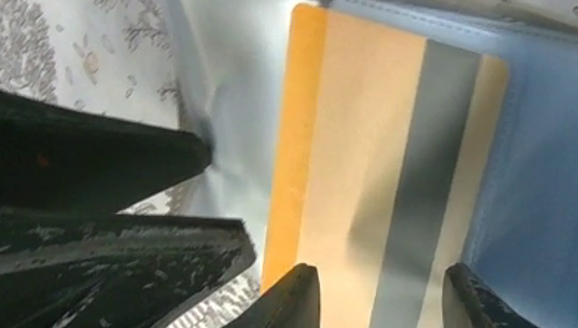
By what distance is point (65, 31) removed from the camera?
0.872 feet

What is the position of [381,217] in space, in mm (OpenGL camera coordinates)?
(23, -13, -153)

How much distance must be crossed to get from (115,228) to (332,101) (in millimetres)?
59

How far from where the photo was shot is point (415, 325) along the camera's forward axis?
0.512 ft

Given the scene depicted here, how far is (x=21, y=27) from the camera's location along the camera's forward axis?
291mm

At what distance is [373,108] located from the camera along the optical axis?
0.15 metres

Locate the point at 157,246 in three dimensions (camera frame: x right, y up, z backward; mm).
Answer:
(-31, -20, -159)

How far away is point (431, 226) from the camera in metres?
0.15

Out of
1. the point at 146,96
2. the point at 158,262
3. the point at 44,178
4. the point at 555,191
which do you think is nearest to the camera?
the point at 555,191

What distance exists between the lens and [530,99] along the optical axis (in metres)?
0.13

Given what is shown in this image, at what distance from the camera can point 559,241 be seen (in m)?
0.13

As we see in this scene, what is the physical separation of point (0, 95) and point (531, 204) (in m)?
0.14

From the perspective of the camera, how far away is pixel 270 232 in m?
0.18

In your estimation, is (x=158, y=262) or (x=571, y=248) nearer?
(x=571, y=248)

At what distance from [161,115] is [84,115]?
0.04m

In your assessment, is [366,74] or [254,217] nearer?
[366,74]

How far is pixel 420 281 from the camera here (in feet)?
0.50

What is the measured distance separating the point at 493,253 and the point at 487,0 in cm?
5.6

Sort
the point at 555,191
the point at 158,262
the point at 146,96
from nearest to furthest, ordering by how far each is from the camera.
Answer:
the point at 555,191, the point at 158,262, the point at 146,96

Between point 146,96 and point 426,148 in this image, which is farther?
point 146,96

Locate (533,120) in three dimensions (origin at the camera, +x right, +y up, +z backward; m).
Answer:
(0.050, 0.009, -0.126)

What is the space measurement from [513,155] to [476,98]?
1.4 centimetres

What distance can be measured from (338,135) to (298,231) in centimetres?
3.1
